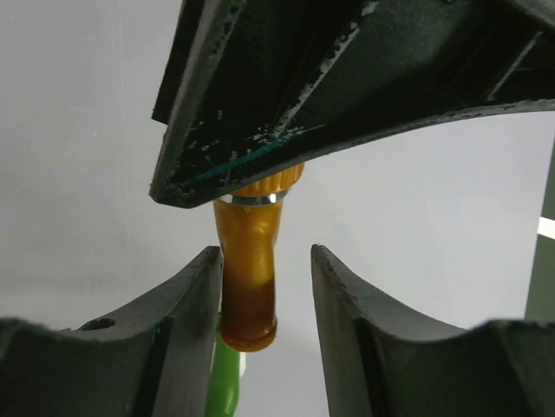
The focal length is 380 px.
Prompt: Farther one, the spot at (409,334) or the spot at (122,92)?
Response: the spot at (122,92)

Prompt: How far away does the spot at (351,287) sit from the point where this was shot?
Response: 9.9 cm

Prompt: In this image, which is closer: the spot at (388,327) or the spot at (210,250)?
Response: the spot at (388,327)

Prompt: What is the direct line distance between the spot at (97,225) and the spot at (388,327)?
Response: 54.7 cm

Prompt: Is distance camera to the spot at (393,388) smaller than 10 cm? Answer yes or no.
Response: yes

